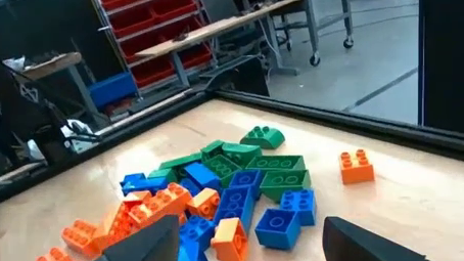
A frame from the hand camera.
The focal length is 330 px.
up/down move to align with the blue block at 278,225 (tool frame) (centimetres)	down: 9.6
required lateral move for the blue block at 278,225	right
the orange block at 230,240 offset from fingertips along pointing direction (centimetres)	15.3
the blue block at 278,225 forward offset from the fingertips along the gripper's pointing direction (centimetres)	16.8
